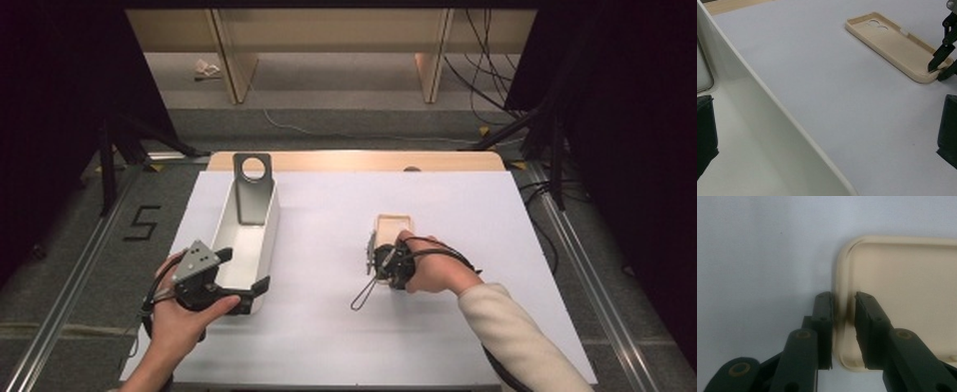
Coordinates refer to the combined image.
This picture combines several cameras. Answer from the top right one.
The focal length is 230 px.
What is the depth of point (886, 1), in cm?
48.8
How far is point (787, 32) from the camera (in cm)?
37.2
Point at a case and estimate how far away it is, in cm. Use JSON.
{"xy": [895, 44], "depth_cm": 37.1}
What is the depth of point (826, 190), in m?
0.128
